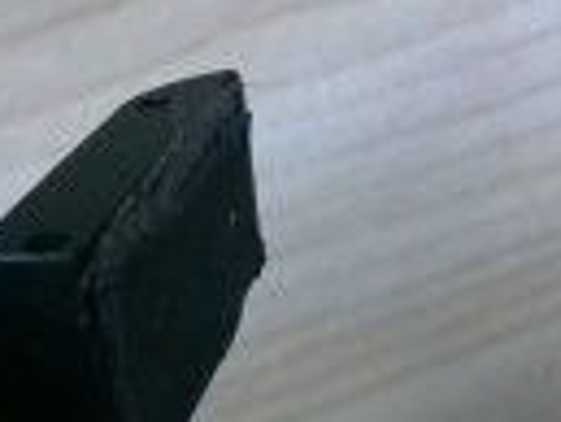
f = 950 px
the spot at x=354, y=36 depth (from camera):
16.9 cm
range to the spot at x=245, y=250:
10.8 cm
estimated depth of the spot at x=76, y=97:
17.5 cm
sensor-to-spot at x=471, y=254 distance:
15.2 cm
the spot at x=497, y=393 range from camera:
14.4 cm
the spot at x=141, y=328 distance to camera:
8.4 cm
